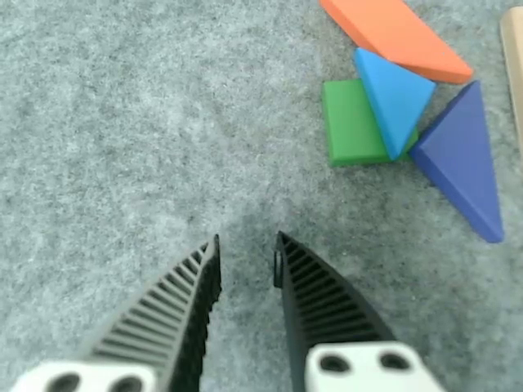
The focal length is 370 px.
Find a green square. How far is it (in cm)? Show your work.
Position in the image: (351, 123)
Edges: (349, 80), (360, 163)
Span in the image = sqrt((360 - 349)^2 + (163 - 80)^2) = 84 px
Real span: about 3.4 cm
Depth = focal length * real span / span in the image = 370 * 3.4 / 84 = 15.0 cm
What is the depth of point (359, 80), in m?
0.146
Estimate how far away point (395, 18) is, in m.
0.149
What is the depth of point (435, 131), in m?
0.144
